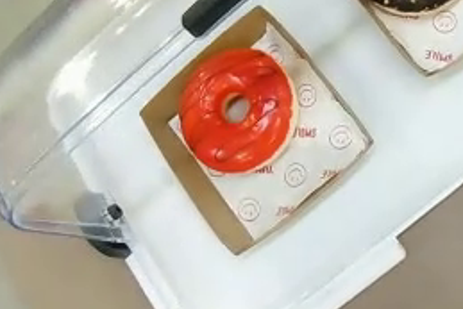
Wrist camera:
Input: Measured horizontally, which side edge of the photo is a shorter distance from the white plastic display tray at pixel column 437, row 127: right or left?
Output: right
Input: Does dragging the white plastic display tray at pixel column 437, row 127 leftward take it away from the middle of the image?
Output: no
